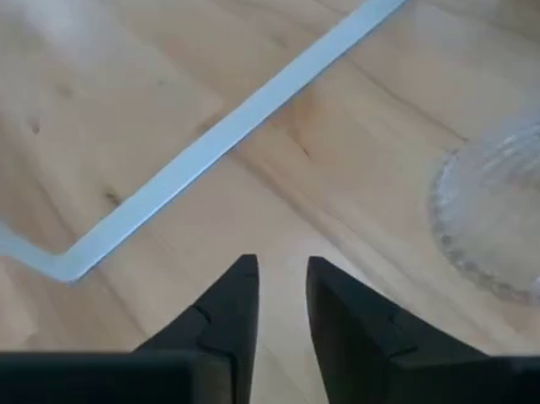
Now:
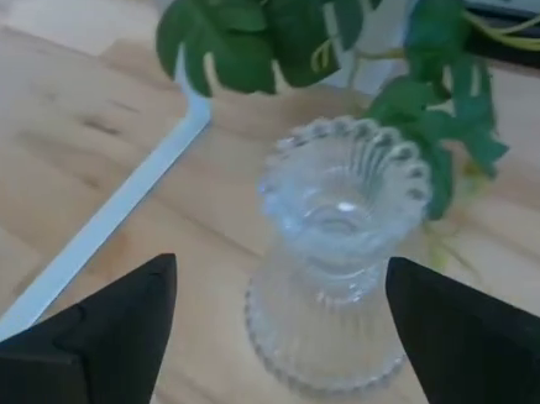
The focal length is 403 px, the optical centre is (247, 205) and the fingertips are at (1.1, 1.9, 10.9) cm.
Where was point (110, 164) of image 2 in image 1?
[299, 25]
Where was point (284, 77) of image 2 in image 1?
out of view
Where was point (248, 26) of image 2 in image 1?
out of view
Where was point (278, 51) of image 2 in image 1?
out of view
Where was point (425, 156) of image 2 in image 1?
out of view
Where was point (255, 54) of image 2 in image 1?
out of view
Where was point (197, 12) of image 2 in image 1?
out of view
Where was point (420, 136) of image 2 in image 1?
out of view
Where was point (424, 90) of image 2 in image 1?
out of view
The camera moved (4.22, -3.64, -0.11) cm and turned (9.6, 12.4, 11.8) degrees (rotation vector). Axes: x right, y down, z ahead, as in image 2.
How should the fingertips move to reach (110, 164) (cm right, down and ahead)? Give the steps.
Same point in image 1: (299, 25)
Lens distortion: small
With the camera's turn undone = (299, 25) rotated by (-9.6, -12.4, -11.8) degrees = (182, 103)
Disparity in x = 182 - 110 = 72 px
Pixels from centre = 182 - 247 = -65 px
Depth = (focal length · move right - pixels from centre · move ahead) / disparity = (403 · 4.22 - (-65) · (-0.11)) / 72 = (1700.66 - 7.15) / 72 = 1693.51 / 72 = 23.5 cm
Right of the camera = (x - centre x) · depth / focal length = (110 - 247) · 23.5 / 403 = -8.0 cm
Down from the camera = (y - centre y) · depth / focal length = (164 - 205) · 23.5 / 403 = -2.4 cm
From the fingertips = (right, down, depth) - fingertips = (-8.0, -2.4, 23.5) - (1.1, 1.9, 10.9) = (-9.1, -4.3, 12.6) cm
Would closing now pinch that exact spot? no
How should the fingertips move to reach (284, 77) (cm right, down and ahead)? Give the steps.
Same point in image 1: out of view, so can't triangulate
Depth ≈ 17.2 cm
Right of the camera = (x - centre x) · depth / focal length = (284 - 247) · 17.2 / 403 = 1.6 cm
Down from the camera = (y - centre y) · depth / focal length = (77 - 205) · 17.2 / 403 = -5.5 cm
From the fingertips = (right, down, depth) - fingertips = (1.6, -5.5, 17.2) - (1.1, 1.9, 10.9) = (0.5, -7.4, 6.3) cm
Would closing now pinch that exact spot? no
